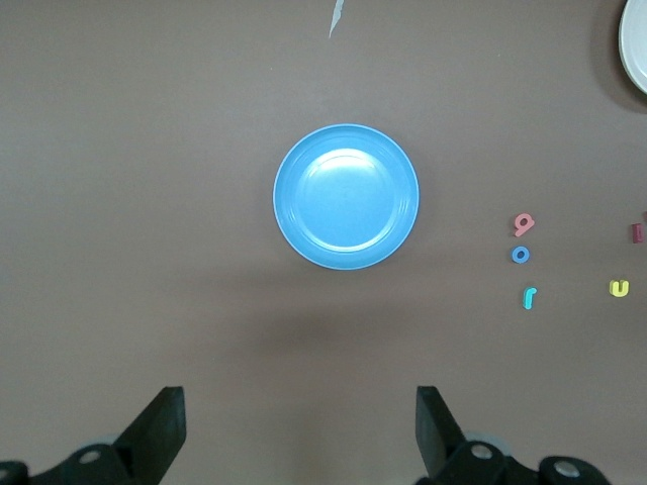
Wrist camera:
> From the tips of the fingers, how far is it to the blue plate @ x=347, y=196 in centimetres?
41.1 centimetres
